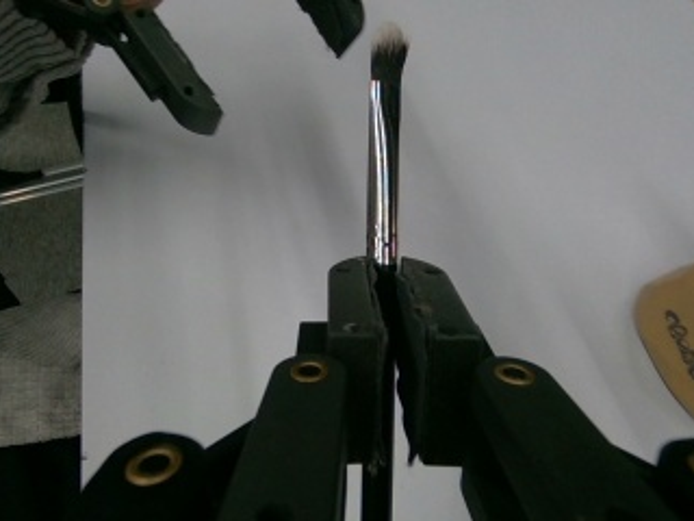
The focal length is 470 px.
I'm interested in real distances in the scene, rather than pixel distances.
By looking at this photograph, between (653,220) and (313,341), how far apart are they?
27.2 cm

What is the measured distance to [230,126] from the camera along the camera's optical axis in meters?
0.342

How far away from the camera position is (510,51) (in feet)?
1.206

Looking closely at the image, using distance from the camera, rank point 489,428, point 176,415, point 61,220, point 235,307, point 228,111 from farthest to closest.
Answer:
1. point 61,220
2. point 228,111
3. point 235,307
4. point 176,415
5. point 489,428

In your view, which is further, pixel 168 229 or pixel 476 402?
pixel 168 229

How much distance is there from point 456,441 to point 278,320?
0.635 ft

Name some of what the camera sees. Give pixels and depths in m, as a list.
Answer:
- brush (380, 140): 0.093 m

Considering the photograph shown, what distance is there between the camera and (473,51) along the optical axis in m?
0.370

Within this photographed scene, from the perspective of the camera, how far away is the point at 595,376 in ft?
0.772

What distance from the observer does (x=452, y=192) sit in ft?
0.983

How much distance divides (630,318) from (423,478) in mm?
137

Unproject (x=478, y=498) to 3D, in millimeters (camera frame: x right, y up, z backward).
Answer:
(19, -35, -70)

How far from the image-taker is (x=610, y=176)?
11.74 inches

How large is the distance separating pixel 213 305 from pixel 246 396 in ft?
0.190

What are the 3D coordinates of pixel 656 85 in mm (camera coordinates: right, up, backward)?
(220, 124, -339)

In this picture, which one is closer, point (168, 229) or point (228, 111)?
point (168, 229)

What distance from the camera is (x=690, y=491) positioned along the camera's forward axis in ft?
0.169

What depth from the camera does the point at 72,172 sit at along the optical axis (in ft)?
3.383
